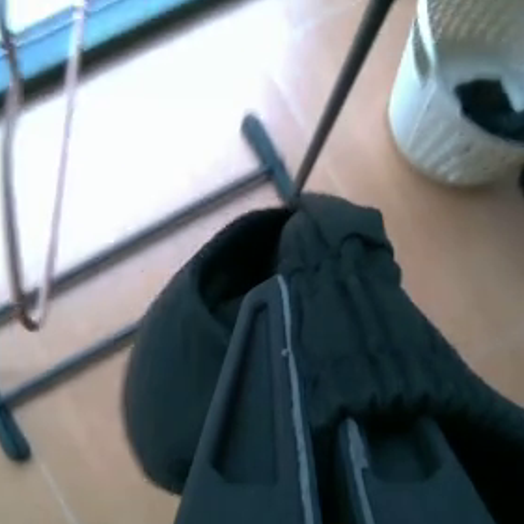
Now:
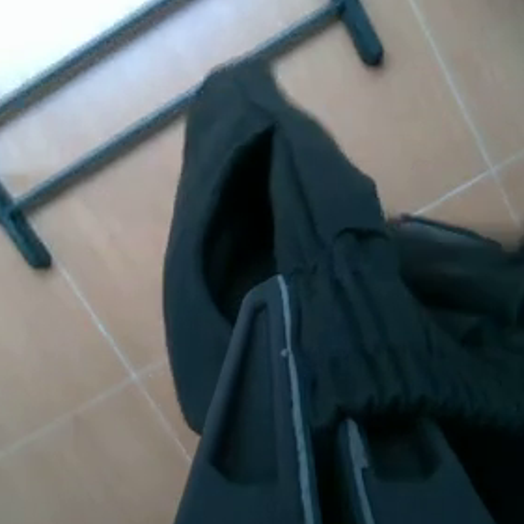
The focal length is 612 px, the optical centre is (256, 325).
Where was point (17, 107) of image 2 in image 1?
[17, 311]
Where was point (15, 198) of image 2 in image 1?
[3, 393]
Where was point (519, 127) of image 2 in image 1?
[466, 338]
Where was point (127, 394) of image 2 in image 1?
out of view
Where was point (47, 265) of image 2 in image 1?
[26, 458]
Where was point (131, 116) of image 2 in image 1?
[120, 322]
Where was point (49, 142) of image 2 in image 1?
[42, 343]
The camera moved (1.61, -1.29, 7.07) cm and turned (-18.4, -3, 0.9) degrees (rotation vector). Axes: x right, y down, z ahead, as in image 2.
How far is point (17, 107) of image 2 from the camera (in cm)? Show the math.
In image 1: (17, 311)
Lens distortion: small
Corrected for the turn = (17, 311) rotated by (18.4, 3, -0.9) degrees = (39, 112)
Shift in x = 39 - 17 = 22 px
Pixels from centre = 39 - 256 = -217 px
Depth = (focal length * move right - pixels from centre * move ahead) / shift = (612 * 1.61 - (-217) * 7.07) / 22 = (985.32 - (-1534.19)) / 22 = 2519.51 / 22 = 114.5 cm
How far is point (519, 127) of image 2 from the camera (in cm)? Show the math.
In image 1: (466, 338)
Lens distortion: small
Corrected for the turn = (466, 338) rotated by (18.4, 3, -0.9) degrees = (512, 130)
Shift in x = 512 - 519 = -7 px, too small to triangulate
Depth: about 114.4 cm
